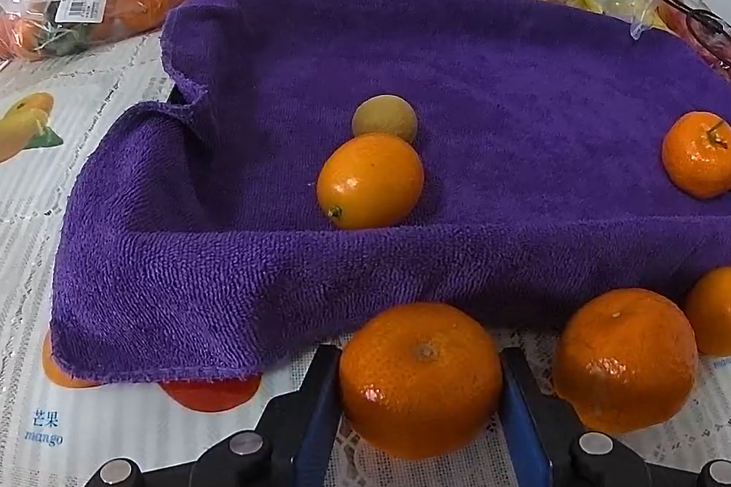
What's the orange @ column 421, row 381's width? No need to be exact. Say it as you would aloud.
four centimetres
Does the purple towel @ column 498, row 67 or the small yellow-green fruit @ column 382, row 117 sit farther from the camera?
the purple towel
